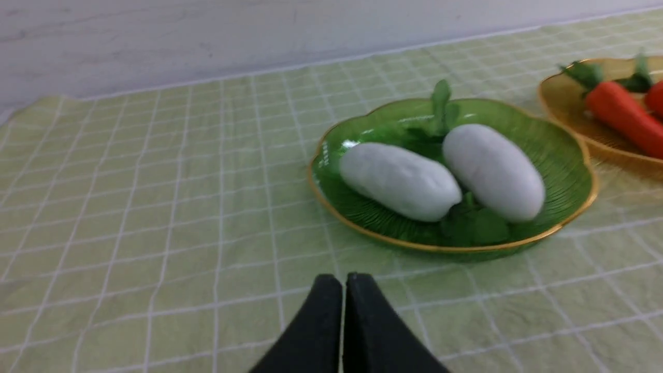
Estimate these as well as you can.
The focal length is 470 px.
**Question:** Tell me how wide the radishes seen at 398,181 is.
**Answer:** 53 mm.

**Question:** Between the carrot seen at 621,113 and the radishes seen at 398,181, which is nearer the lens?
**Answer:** The radishes.

